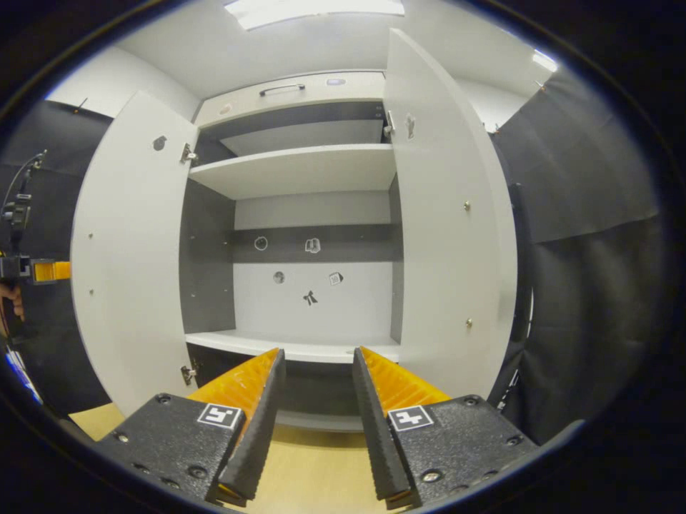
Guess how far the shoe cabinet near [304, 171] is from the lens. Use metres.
about 0.519 m
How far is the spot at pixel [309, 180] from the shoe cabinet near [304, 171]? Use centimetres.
about 6.2 cm
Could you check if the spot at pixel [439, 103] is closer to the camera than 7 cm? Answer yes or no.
no
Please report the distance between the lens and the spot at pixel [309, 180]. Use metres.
about 0.582 m
